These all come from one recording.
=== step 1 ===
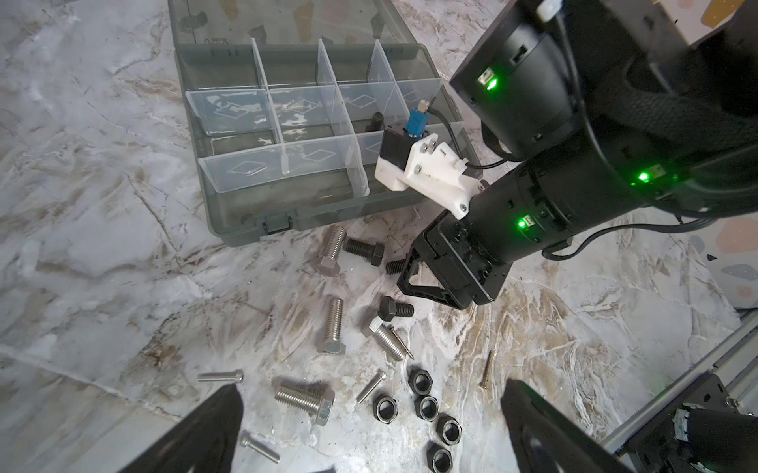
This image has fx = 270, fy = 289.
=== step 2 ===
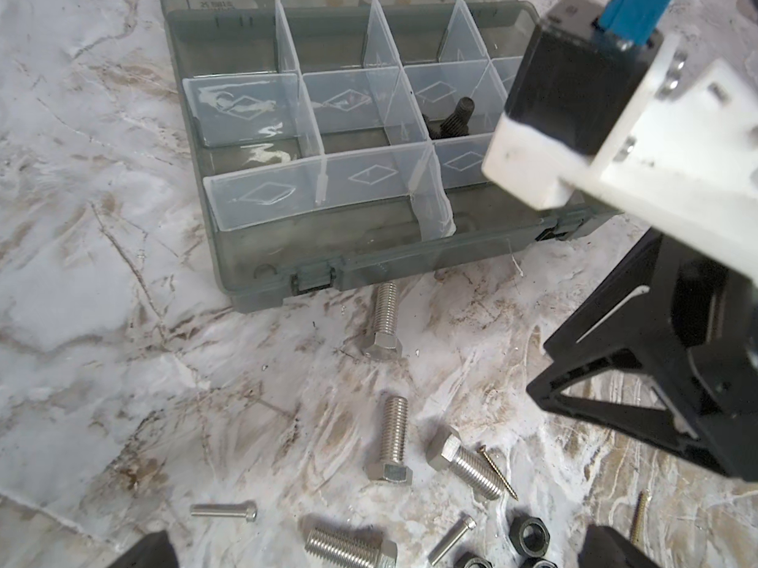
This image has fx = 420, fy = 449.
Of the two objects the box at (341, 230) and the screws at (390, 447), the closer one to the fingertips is the screws.
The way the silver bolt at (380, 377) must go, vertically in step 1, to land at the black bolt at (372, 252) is up.
